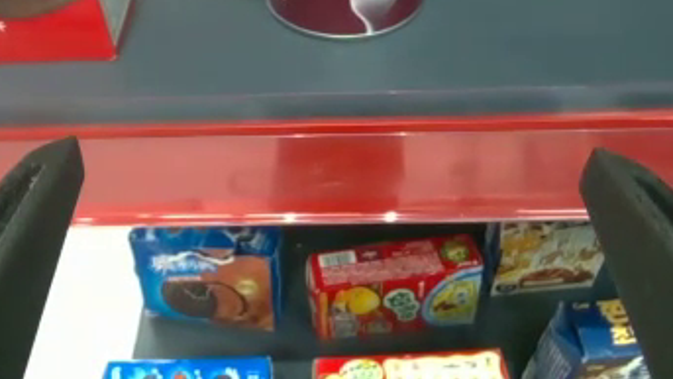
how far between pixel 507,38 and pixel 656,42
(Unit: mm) Approx. 54 mm.
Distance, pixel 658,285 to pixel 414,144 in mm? Approx. 132 mm.
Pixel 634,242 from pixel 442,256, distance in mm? Approx. 453 mm.
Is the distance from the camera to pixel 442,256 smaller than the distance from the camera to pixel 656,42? Nope.
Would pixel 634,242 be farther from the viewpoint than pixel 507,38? Nope.
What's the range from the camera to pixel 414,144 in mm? Approx. 232 mm.
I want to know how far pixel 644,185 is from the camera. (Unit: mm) Approx. 117 mm.
